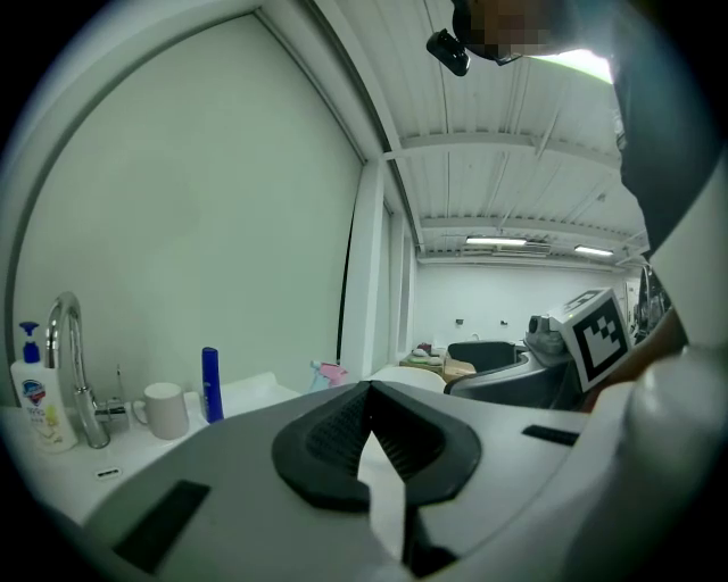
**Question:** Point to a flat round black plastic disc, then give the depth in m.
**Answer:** no flat round black plastic disc in this image

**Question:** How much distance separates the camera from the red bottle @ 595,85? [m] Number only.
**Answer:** not found

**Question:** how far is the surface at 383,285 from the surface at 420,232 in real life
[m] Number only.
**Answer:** 1.64

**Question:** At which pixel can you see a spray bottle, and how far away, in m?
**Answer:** 330,374, 0.29 meters

